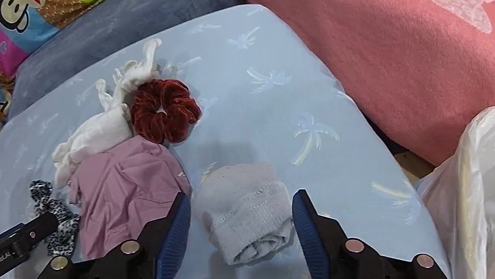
Prompt: In 'the rolled grey sock located at (x=251, y=218) is ___ the camera than the dark red scrunchie', which phrase, closer to or farther from, would make the sentence right? Answer in JSON.
Response: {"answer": "closer to"}

Prompt: Laying a cloth over one half of the frame, left or right, which half leaves the dark red scrunchie covered? Answer in JSON.
Response: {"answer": "left"}

Prompt: Which half of a mirrored copy of this photo contains the dark red scrunchie, right or left? Answer in JSON.
Response: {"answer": "right"}

Prompt: If a fog effect that thickens with distance were added to this image, which of the rolled grey sock located at (x=251, y=218) or the dark red scrunchie would stay more clearly visible? Answer in JSON.
Response: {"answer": "the rolled grey sock"}

